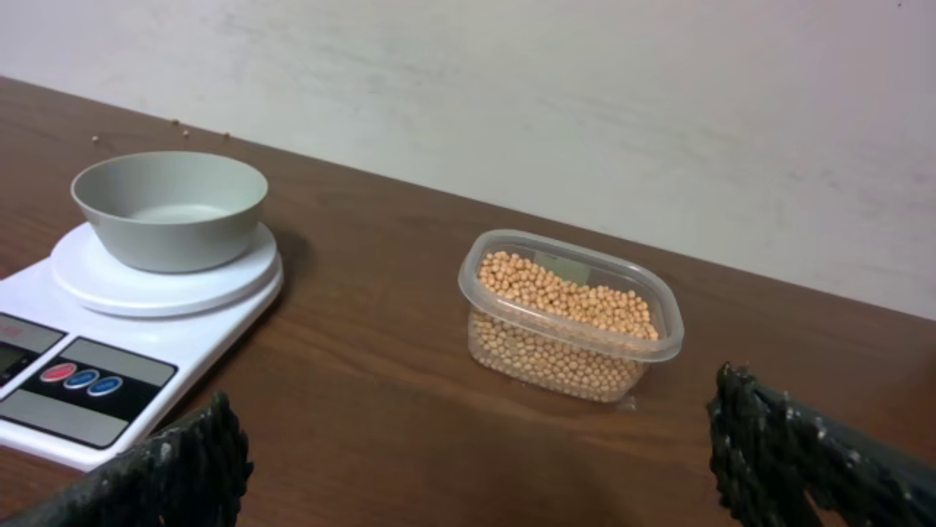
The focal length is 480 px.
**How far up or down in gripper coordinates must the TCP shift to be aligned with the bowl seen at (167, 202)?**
It's 42mm down in the gripper's frame.

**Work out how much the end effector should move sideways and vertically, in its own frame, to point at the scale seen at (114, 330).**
Move 214mm left and 86mm down.

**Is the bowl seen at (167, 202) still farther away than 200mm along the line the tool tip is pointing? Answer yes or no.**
yes

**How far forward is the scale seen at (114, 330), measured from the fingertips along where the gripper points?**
Around 170mm forward.

